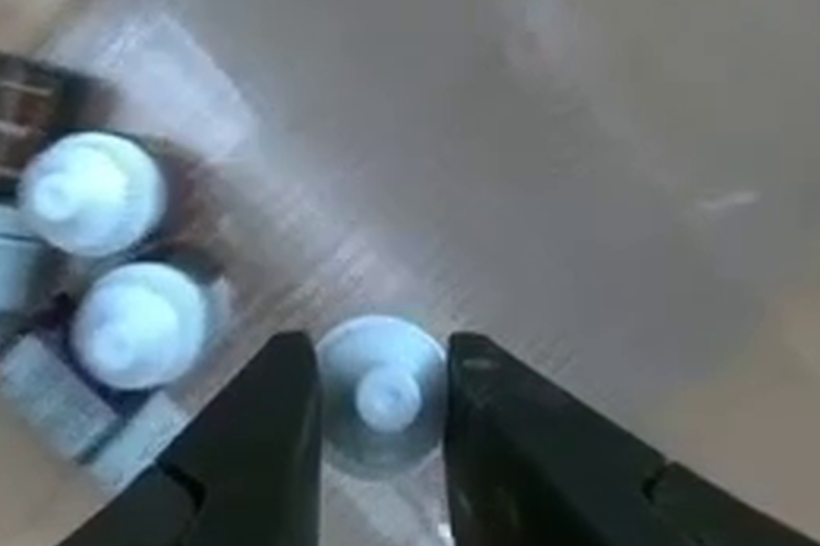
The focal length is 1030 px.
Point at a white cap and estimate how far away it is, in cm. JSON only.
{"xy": [96, 190], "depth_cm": 15.0}
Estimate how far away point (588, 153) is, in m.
0.18
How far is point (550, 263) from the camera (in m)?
0.18
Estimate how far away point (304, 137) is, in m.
0.18
